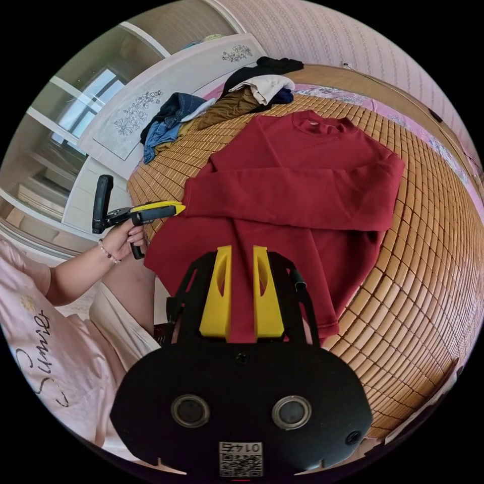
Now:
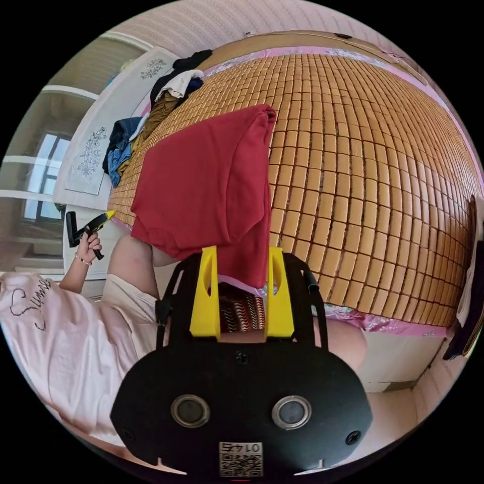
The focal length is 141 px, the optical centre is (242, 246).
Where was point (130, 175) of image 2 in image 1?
[166, 164]
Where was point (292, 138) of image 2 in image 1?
[383, 288]
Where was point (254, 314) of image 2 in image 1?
hidden
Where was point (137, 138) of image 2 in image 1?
[191, 123]
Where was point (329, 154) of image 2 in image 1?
[397, 323]
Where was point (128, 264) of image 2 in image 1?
[129, 282]
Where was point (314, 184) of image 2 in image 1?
[368, 350]
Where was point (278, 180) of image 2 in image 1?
[345, 332]
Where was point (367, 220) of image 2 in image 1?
[378, 385]
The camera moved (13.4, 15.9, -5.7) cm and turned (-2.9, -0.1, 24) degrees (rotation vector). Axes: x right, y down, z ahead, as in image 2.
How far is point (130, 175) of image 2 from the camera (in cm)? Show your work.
Match in image 1: (166, 164)
Lens distortion: too large to triangulate
Estimated depth: about 55.3 cm
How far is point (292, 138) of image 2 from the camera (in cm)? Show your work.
Match in image 1: (383, 288)
Lens distortion: too large to triangulate
Estimated depth: about 20.4 cm
